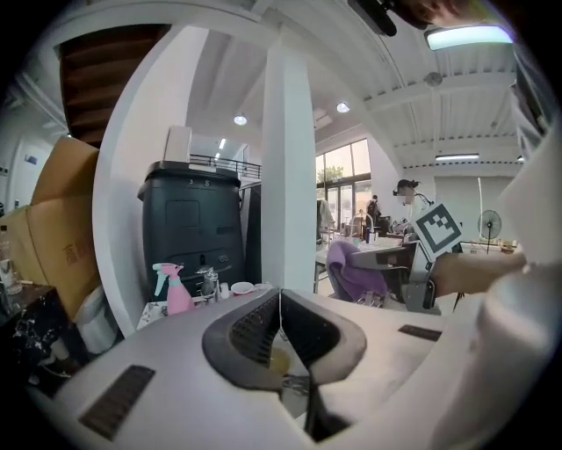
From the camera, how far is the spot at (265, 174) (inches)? I'd say 27.2 in.
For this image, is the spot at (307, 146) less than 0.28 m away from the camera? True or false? false
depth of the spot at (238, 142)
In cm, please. Around 502.4 cm.
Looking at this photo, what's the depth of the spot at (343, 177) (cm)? Around 520.4 cm.
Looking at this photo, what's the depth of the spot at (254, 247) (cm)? It's about 99.8 cm away.
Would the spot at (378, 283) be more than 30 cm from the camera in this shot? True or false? false
